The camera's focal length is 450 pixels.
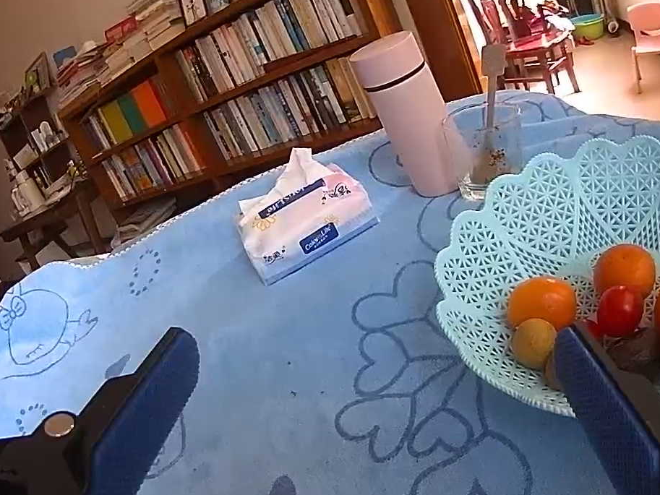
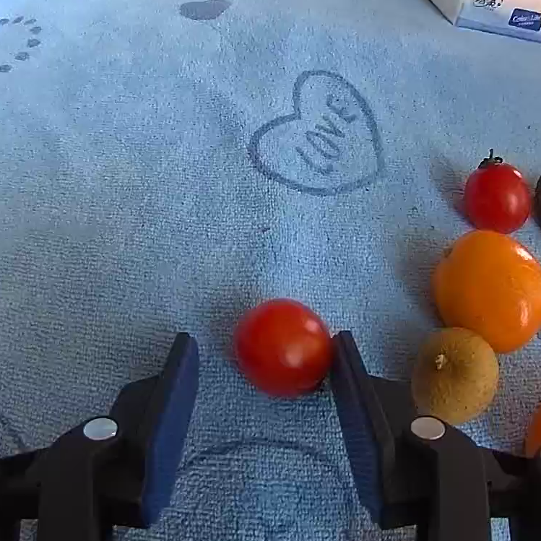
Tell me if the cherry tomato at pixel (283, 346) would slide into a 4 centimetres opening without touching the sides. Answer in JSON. {"answer": true}
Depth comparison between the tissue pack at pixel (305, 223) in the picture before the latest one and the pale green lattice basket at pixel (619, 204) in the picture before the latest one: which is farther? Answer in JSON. {"answer": "tissue pack"}
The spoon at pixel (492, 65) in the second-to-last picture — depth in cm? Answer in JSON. {"answer_cm": 41.0}
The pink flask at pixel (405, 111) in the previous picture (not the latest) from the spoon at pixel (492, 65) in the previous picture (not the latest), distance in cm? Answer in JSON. {"answer_cm": 10.1}
